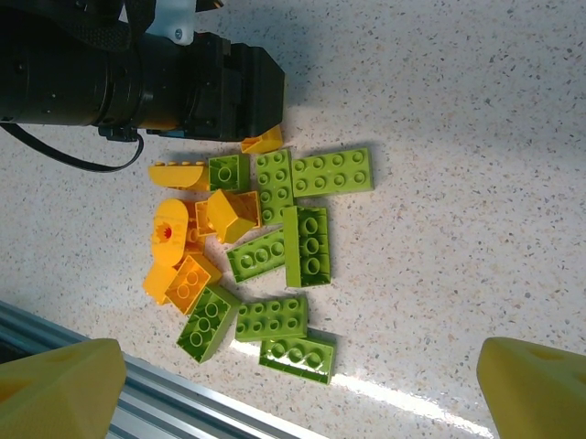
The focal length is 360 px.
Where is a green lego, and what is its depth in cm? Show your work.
Location: (276, 319)
Edge pixels: (270, 301), (272, 338)
Apparent size = √((272 - 270)² + (338 - 301)²) = 37 px
Physical size ≈ 3.1 cm
Depth = focal length · physical size / apparent size = 360 · 3.1 / 37 = 30.2 cm
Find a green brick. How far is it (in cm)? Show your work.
Location: (216, 306)
Edge pixels: (191, 355), (226, 289)
Apparent size = √((226 - 191)² + (355 - 289)²) = 75 px
Physical size ≈ 6.9 cm
Depth = focal length · physical size / apparent size = 360 · 6.9 / 75 = 33.1 cm
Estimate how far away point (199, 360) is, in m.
0.320
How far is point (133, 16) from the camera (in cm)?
16.4
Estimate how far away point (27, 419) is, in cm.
6.2
